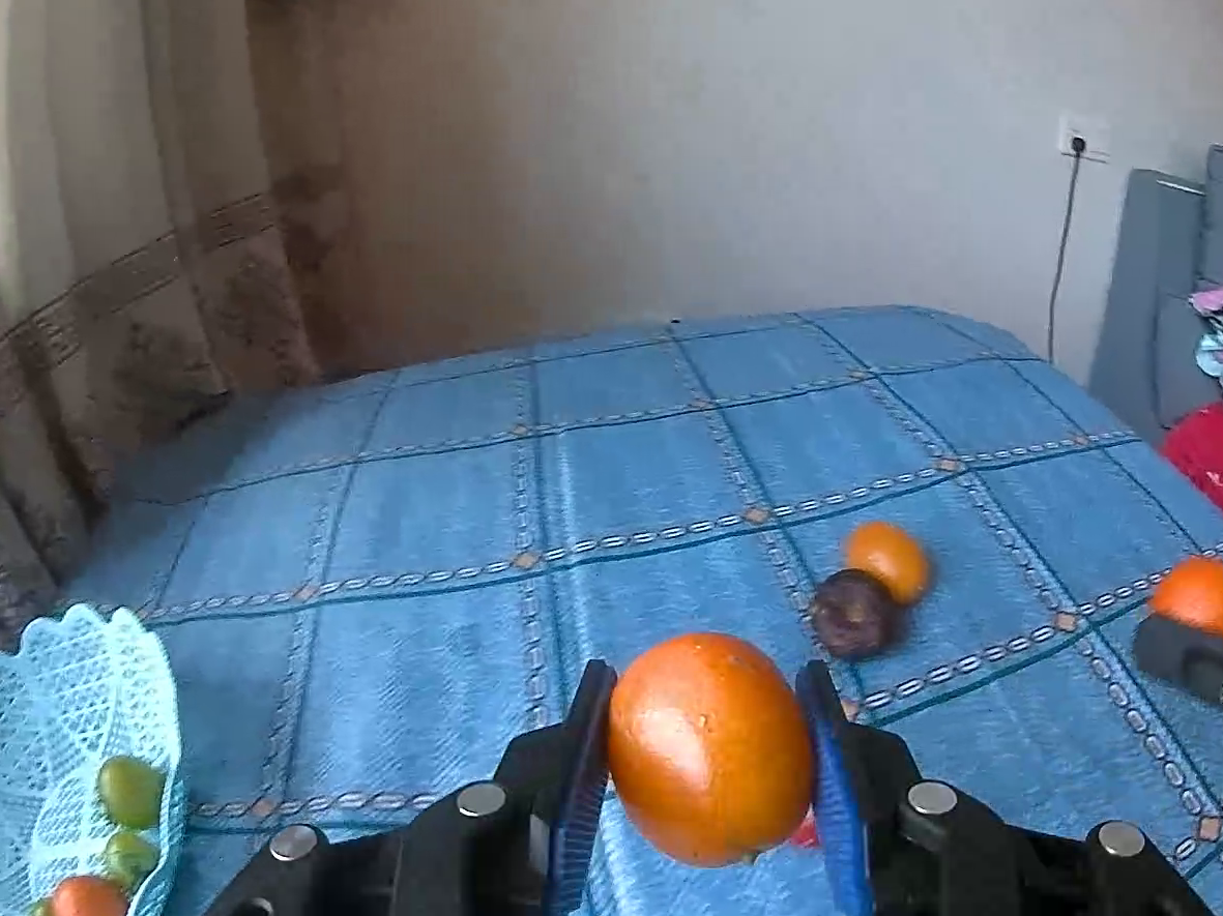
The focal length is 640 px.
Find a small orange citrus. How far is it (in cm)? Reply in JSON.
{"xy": [887, 558], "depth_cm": 28.6}
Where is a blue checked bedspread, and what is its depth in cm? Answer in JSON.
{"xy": [461, 516], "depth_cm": 34.8}
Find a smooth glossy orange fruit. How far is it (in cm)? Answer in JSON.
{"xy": [709, 749], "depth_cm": 9.1}
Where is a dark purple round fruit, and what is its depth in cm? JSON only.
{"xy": [854, 615], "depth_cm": 26.7}
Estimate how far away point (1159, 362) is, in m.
1.24
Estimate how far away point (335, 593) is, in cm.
29.7
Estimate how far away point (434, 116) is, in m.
0.86
